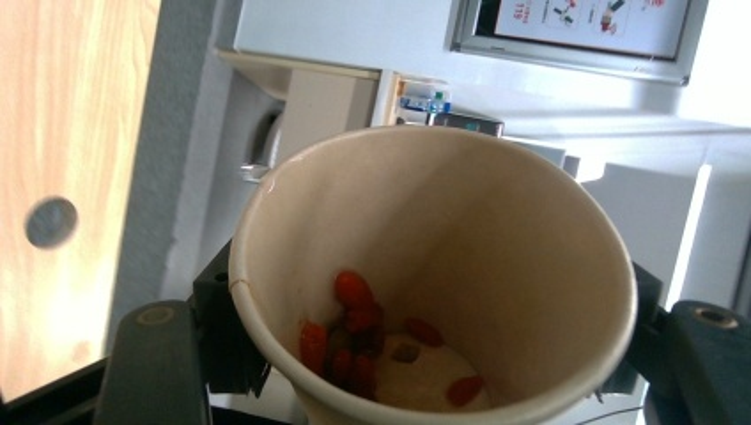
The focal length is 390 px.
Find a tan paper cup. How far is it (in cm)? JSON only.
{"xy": [429, 208], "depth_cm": 12.5}
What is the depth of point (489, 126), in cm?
178.2
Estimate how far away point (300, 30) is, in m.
1.461
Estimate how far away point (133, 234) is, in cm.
130.2
